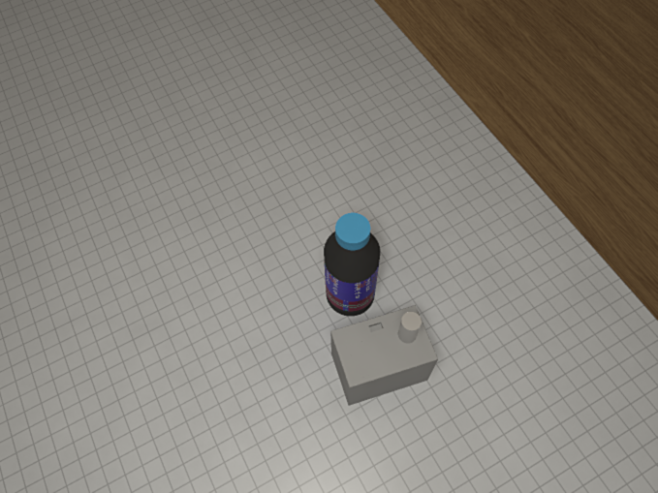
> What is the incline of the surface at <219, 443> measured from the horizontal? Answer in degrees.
Approx. 0°
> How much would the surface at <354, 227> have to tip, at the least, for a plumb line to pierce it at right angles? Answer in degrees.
Approx. 0°
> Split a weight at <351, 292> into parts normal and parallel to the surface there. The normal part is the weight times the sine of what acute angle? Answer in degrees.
Approx. 0°
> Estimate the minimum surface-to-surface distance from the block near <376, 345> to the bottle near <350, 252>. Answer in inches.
Approx. 1.2 inches
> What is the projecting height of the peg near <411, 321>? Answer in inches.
Approx. 1.4 inches
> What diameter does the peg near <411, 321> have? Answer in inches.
Approx. 0.7 inches
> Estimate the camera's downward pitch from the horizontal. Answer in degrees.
Approx. 63°
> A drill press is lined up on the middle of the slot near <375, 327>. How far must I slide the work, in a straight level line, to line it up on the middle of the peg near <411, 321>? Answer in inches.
Approx. 1.1 inches
